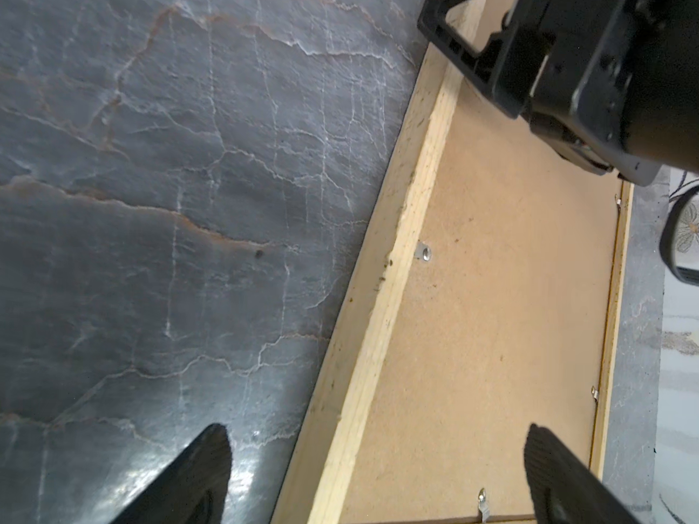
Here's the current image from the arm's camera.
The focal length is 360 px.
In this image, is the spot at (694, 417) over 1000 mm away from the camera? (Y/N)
N
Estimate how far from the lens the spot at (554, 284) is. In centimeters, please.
I'd estimate 27.7 cm.
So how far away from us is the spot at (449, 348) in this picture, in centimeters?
It's roughly 19.9 cm from the lens.
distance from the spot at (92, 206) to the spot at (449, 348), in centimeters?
The distance is about 16.8 cm.
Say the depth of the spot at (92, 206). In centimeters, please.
Looks like 10.6 cm.
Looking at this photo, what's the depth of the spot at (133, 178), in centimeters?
Maybe 11.1 cm.
